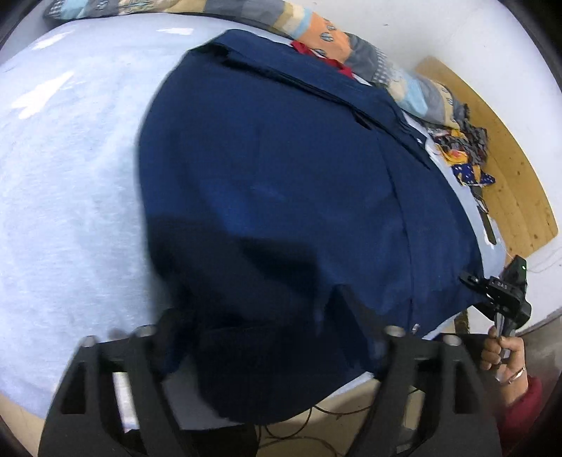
I'm checking: the spot at (305,185) further than 0.066 meters from the camera?
yes
Which object, the spot at (336,239) or the spot at (122,301), has more distance to the camera?
the spot at (336,239)
Is the spot at (271,416) less than 0.05 meters from the camera?
no
